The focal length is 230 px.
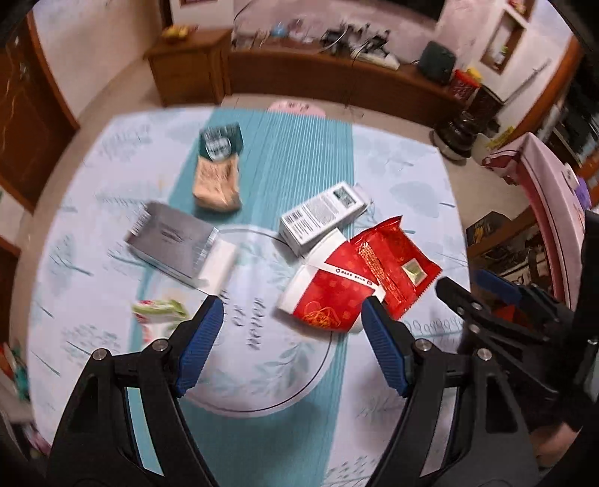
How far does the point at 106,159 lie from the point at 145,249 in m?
0.234

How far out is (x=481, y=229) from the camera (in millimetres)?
928

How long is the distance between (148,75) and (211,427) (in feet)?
9.053

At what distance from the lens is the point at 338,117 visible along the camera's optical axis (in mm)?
1344

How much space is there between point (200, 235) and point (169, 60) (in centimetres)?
148.3

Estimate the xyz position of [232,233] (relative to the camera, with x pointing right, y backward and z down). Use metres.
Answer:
(-0.069, -0.252, -0.004)

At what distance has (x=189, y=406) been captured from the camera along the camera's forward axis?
0.171 meters

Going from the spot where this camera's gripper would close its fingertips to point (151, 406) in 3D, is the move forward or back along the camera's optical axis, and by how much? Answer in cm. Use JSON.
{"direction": "back", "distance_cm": 8.6}

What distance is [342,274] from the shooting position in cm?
19.3

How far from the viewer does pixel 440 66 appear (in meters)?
1.058

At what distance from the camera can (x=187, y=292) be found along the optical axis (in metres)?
0.220

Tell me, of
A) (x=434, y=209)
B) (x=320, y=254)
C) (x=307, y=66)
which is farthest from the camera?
(x=307, y=66)

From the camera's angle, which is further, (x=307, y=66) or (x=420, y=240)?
(x=307, y=66)

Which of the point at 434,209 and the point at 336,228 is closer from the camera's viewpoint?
the point at 336,228

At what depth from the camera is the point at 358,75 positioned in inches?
45.79

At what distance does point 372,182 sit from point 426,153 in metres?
0.156

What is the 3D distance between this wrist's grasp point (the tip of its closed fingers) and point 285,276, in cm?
10.7

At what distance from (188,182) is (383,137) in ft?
1.026

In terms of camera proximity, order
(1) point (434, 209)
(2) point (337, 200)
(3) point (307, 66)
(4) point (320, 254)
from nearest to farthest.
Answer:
(4) point (320, 254) → (2) point (337, 200) → (1) point (434, 209) → (3) point (307, 66)

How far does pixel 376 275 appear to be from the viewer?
22.6 centimetres

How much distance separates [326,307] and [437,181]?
0.288 meters

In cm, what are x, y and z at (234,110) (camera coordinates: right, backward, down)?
(-10.1, -34.1, -21.5)

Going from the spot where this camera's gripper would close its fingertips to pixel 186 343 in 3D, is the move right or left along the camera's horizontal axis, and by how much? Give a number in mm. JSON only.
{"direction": "left", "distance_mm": 42}

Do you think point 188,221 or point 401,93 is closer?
point 188,221

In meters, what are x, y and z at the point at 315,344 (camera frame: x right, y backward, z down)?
(0.021, -0.212, 0.107)

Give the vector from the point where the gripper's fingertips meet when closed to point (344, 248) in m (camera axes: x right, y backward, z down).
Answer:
(0.047, -0.077, -0.024)

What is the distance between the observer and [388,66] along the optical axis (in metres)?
1.110
